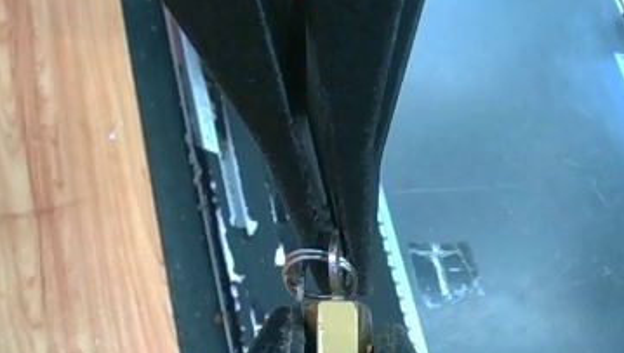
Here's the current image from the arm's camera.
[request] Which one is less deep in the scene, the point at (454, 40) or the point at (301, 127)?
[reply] the point at (301, 127)
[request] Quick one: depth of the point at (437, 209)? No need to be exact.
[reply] 55 centimeters
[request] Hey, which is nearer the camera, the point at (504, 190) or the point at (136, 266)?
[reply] the point at (136, 266)
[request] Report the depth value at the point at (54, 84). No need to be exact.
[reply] 46 centimeters
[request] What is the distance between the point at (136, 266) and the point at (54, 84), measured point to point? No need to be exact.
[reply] 12 centimeters
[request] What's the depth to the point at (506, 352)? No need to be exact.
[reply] 52 centimeters
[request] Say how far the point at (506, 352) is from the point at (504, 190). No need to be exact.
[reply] 14 centimeters
